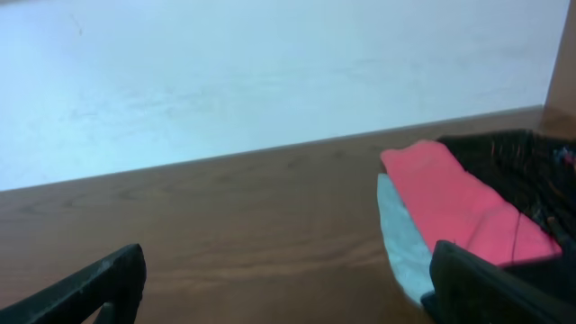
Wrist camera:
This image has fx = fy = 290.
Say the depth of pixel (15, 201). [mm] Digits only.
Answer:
613
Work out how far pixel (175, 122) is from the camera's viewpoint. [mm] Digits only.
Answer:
608
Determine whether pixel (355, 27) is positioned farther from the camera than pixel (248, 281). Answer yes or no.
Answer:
Yes.
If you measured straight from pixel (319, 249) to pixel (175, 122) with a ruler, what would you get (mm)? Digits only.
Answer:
413
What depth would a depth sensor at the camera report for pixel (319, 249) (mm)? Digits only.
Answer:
359
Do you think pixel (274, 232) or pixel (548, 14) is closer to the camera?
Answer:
pixel (274, 232)
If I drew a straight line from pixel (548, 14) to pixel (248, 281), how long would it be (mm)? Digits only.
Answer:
702
